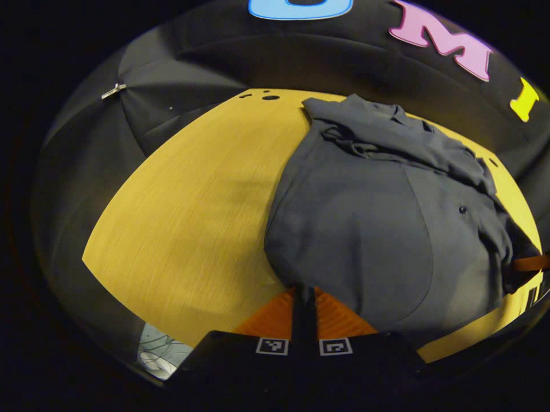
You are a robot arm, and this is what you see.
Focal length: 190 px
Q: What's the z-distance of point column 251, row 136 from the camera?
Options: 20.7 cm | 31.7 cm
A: 31.7 cm
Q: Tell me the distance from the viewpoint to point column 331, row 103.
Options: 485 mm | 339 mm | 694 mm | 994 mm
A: 339 mm
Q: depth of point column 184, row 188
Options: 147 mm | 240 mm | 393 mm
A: 240 mm
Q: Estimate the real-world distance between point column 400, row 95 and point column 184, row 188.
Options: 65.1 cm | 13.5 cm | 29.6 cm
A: 65.1 cm
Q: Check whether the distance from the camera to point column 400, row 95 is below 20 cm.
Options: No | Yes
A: No
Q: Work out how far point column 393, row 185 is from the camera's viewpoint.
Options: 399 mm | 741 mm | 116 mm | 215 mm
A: 215 mm
